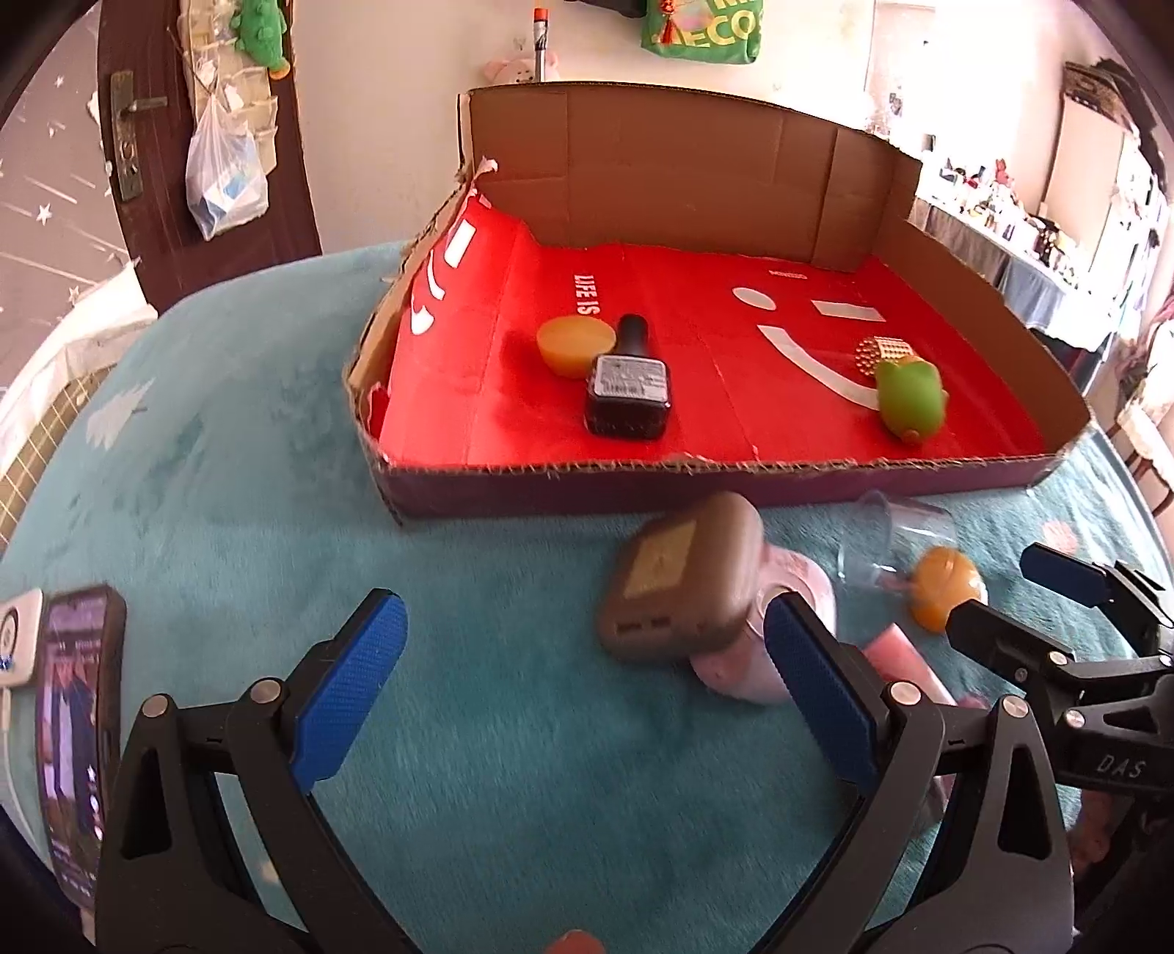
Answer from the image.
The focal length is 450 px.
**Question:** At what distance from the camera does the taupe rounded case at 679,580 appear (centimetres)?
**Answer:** 11.4 centimetres

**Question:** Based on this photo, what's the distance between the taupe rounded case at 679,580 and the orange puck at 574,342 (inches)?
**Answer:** 5.2 inches

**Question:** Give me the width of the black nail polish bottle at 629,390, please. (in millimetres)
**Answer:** 33 millimetres

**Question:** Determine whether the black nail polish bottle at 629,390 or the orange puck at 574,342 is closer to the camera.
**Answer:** the black nail polish bottle

